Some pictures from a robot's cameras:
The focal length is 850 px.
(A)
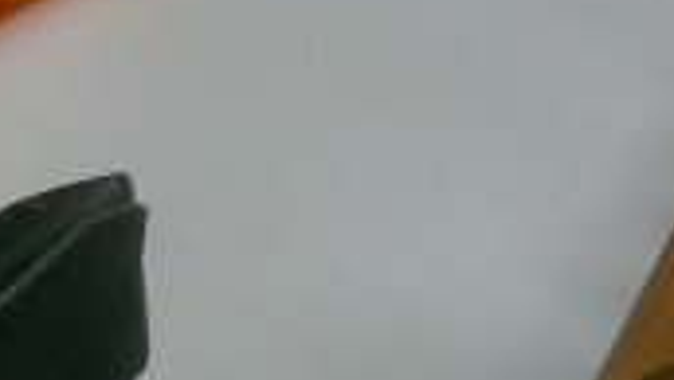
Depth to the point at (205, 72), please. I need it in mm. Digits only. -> 362
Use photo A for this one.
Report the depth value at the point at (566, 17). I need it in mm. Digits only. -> 338
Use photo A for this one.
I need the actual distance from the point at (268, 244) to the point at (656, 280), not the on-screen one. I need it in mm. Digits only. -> 163
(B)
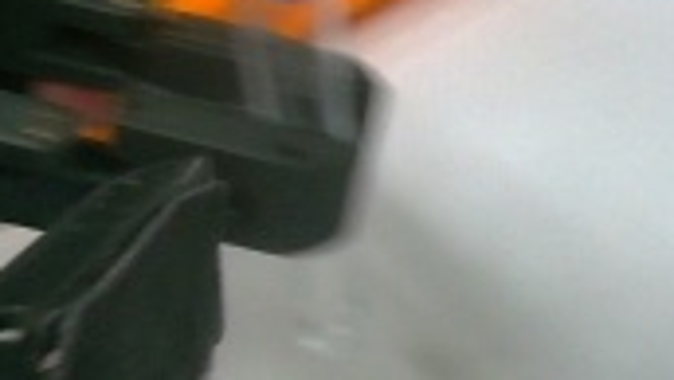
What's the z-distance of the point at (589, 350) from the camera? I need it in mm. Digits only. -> 248
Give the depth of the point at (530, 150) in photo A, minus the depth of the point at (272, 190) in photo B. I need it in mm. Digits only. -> 153
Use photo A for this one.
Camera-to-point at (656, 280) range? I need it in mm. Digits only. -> 141
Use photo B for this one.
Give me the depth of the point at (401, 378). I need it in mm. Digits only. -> 259
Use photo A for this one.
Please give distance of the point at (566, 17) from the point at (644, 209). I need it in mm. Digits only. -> 110
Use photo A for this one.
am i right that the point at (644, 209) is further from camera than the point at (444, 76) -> Nope.
